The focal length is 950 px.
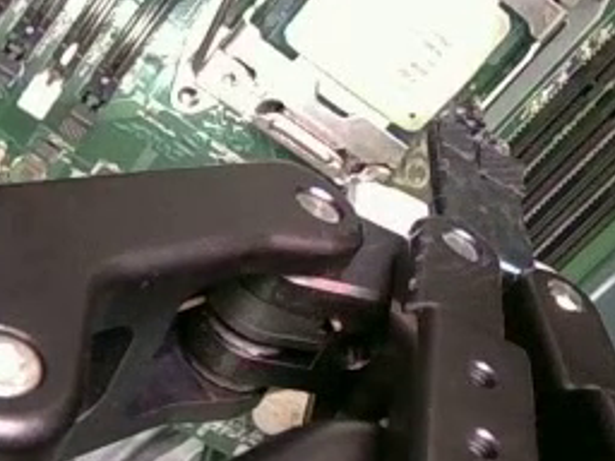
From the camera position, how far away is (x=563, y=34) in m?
0.228

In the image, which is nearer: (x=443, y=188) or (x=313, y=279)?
(x=313, y=279)

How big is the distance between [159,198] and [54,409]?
0.113ft

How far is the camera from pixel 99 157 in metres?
0.252

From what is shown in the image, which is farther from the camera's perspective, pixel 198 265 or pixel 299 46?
pixel 299 46

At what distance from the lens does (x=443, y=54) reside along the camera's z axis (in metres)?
0.225

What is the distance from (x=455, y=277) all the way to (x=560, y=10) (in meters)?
0.128

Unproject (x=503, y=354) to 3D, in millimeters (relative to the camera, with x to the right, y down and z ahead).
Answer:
(20, 13, 98)

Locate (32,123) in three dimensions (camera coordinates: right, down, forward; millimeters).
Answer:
(-69, -27, 248)

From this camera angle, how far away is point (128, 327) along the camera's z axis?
96mm

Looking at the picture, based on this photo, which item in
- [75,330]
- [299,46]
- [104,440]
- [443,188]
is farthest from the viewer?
[299,46]

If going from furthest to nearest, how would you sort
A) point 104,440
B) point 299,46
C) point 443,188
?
point 299,46
point 443,188
point 104,440

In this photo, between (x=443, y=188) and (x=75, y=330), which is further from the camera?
(x=443, y=188)

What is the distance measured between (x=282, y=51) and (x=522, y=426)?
15.7cm

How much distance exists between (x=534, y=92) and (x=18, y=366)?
19.0 centimetres

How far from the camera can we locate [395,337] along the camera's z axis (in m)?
0.104

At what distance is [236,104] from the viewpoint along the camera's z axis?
23.7 cm

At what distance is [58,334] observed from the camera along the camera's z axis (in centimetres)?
7.6

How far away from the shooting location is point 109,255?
0.088 meters

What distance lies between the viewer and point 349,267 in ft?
0.378

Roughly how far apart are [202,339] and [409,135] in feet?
0.450

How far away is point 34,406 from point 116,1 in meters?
0.173

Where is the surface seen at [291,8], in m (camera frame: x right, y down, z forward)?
(-0.003, -0.053, 0.226)
